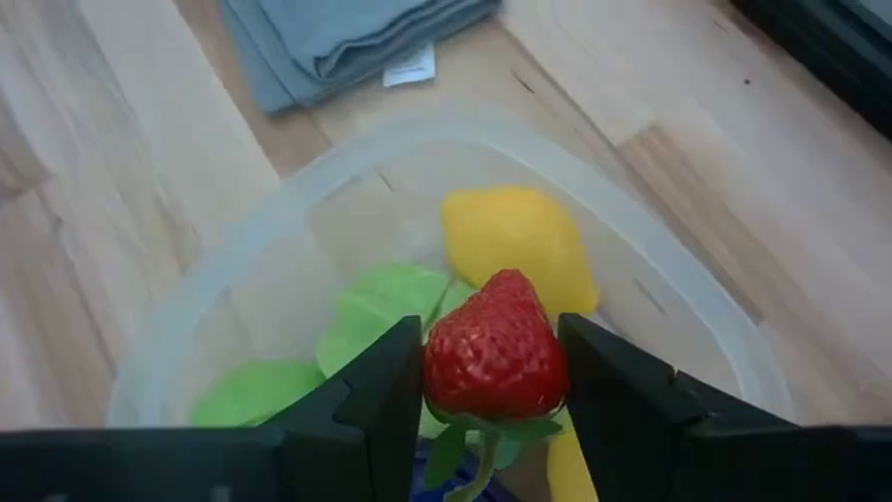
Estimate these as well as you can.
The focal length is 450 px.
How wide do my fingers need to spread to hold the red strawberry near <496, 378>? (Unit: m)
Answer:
0.030 m
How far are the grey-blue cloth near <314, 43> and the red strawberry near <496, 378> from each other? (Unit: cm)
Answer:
Just about 18.1 cm.
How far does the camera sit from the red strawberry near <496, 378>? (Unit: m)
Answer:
The camera is 0.087 m from the red strawberry near <496, 378>.
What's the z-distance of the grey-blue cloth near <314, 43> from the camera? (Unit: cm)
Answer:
The depth is 20.4 cm.
